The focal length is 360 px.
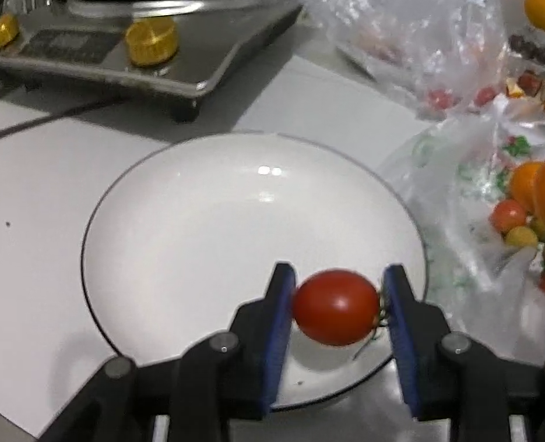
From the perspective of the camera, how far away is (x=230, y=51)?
233 mm

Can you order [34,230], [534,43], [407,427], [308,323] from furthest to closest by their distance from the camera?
[534,43] → [34,230] → [407,427] → [308,323]

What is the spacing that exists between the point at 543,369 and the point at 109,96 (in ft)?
1.255

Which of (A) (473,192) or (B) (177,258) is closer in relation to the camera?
(B) (177,258)

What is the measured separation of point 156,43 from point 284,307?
0.197m

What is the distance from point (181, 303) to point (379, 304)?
3.99 inches

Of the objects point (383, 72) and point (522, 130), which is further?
point (383, 72)

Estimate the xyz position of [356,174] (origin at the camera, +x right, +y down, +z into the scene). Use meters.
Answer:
(0.052, -0.029, 0.219)

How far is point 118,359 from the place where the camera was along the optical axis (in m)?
0.076

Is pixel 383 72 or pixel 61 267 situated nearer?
pixel 61 267

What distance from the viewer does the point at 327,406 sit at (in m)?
0.145

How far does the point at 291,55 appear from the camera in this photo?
436 millimetres

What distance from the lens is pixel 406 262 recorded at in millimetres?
176

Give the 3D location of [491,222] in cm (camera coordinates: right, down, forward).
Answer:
(16.3, 0.4, 23.3)

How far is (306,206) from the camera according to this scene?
0.224 meters

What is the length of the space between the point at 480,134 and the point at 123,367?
307 millimetres

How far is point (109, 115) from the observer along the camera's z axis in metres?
0.301

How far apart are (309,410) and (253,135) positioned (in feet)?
0.555

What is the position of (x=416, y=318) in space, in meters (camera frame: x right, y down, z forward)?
(0.037, 0.027, 0.087)

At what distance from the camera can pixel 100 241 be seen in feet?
0.553

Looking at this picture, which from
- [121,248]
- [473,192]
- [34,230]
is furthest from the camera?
[473,192]

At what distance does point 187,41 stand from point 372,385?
25.5 cm

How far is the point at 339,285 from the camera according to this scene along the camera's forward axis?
110mm
